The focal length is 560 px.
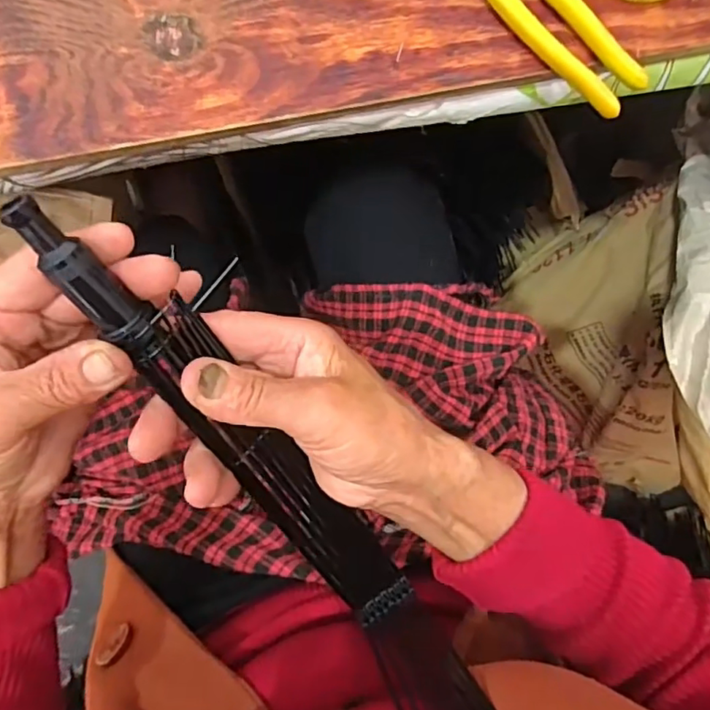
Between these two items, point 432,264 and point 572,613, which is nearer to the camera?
point 572,613

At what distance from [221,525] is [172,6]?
34.8 cm

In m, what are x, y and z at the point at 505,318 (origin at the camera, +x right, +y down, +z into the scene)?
(0.123, -0.031, 0.452)

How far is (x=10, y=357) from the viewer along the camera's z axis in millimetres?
245

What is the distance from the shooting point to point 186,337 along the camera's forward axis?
0.799 feet

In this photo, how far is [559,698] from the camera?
23.6cm

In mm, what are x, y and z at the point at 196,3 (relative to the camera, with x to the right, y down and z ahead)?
(-92, -205, 315)

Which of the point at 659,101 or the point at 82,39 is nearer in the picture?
the point at 82,39

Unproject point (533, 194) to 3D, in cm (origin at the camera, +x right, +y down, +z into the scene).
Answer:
(34.4, -31.0, 104.7)

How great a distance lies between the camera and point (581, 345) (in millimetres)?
926

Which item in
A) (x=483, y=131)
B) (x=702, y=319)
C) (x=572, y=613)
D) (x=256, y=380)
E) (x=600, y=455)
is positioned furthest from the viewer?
(x=600, y=455)

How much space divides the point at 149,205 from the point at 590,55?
846 mm

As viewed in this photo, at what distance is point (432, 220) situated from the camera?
3.149ft

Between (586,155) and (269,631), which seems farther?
(586,155)

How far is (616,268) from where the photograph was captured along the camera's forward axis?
854mm

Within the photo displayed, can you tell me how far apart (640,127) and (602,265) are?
283mm

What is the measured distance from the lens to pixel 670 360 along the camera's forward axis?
1.718 feet

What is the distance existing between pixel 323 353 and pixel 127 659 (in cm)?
28.9

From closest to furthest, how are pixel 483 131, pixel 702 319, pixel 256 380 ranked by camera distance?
pixel 256 380, pixel 702 319, pixel 483 131

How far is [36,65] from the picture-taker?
1.016 feet

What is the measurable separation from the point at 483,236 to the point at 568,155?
319 mm

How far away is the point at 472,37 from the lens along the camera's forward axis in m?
0.326

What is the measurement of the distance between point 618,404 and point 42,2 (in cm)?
81.6
